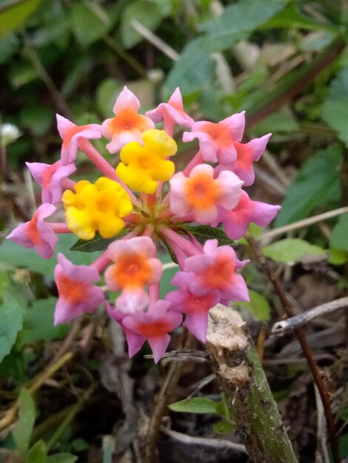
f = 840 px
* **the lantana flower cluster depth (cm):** 11.3
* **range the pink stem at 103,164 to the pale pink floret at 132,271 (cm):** 1.9
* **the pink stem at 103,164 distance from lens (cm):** 11.5
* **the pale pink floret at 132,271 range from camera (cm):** 10.3
